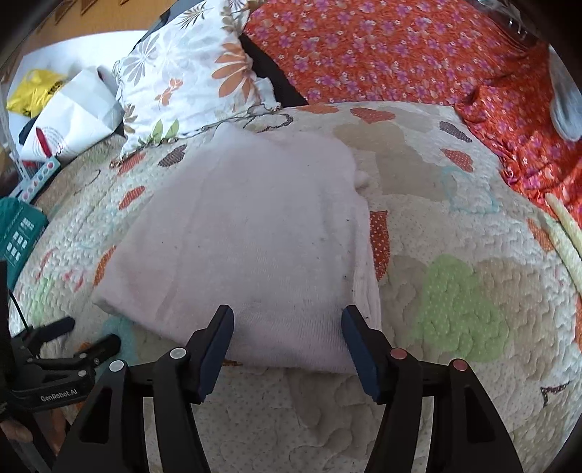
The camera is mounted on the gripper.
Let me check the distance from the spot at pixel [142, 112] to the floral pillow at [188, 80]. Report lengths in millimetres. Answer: 161 millimeters
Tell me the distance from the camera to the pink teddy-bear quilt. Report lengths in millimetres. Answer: I don't see any pink teddy-bear quilt in this image.
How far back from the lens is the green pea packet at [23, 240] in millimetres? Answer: I don't see any green pea packet in this image.
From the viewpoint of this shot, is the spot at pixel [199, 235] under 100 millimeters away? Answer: No
